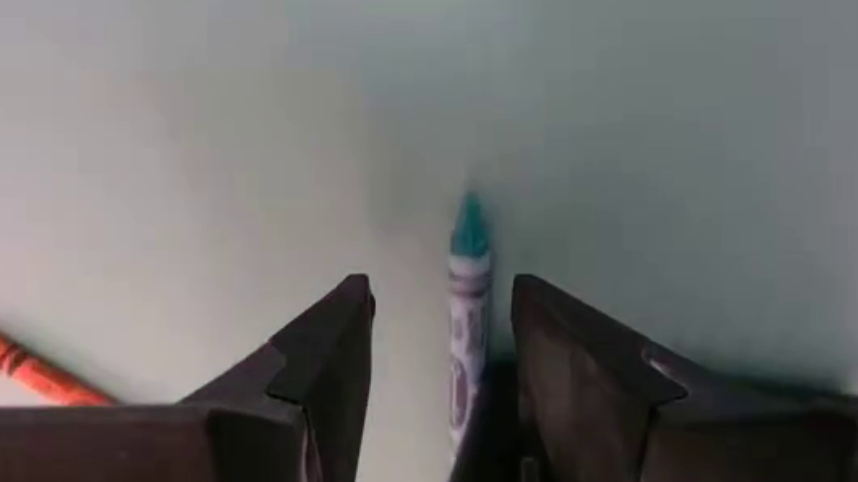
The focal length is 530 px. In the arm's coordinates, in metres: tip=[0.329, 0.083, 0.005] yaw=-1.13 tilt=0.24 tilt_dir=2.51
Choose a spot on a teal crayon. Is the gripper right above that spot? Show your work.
Teal crayon: at (468, 311)
Where the gripper would land: (456, 238)
Offset right in the image: about 0.005 m
Offset up in the image: about -0.023 m
Image right, in the arm's axes = (cos(yaw), sin(yaw)) = (cos(-1.13), sin(-1.13)) = (0.427, -0.904)
Image up, in the arm's axes = (-sin(yaw), cos(yaw)) = (0.904, 0.427)
Move = offset right * image right + offset up * image up = 0.005 * (0.427, -0.904) + (-0.023) * (0.904, 0.427) = (-0.019, -0.014) m
Goal = tip + move = (0.329, 0.083) + (-0.019, -0.014) = (0.310, 0.069) m
Length of the move = sqrt((-0.019)^2 + (-0.014)^2) = 0.024 m
Lined up (within 0.02 m)? 0.024 >= 0.02, so no
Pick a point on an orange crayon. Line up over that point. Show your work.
Orange crayon: at (23, 364)
Where the gripper would land: (456, 238)
Offset right in the image: about -0.165 m
Offset up in the image: about -0.079 m
Image right, in the arm's axes = (cos(yaw), sin(yaw)) = (cos(-1.13), sin(-1.13)) = (0.427, -0.904)
Image up, in the arm's axes = (-sin(yaw), cos(yaw)) = (0.904, 0.427)
Move = offset right * image right + offset up * image up = -0.165 * (0.427, -0.904) + (-0.079) * (0.904, 0.427) = (-0.142, 0.115) m
Goal = tip + move = (0.329, 0.083) + (-0.142, 0.115) = (0.187, 0.198) m
Length of the move = sqrt((-0.142)^2 + 0.115^2) = 0.183 m
Lined up to begin with (within 0.02 m)? 0.183 >= 0.02, so no
